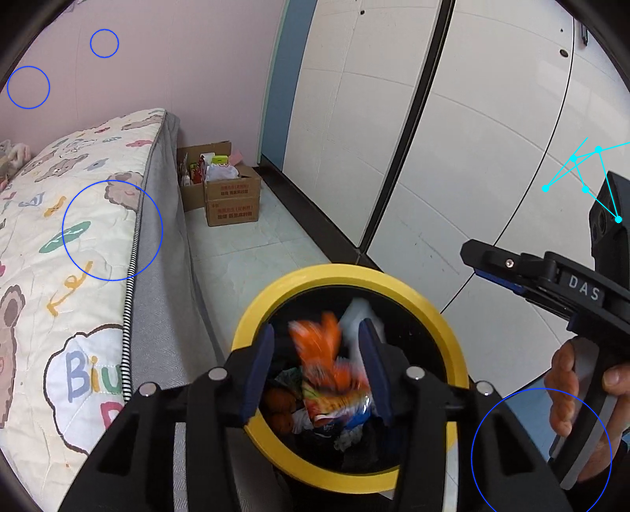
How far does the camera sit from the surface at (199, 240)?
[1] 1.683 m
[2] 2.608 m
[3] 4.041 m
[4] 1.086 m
4
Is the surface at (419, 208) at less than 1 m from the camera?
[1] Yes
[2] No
1
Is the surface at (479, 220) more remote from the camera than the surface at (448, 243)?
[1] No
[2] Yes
1
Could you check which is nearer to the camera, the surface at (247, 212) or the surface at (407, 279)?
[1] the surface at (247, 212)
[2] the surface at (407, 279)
2
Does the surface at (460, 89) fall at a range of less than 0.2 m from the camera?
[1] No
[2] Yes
1
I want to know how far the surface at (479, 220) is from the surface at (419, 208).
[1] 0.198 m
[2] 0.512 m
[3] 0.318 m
1
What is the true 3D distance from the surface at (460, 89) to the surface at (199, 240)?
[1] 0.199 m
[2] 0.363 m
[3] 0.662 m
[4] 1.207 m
4
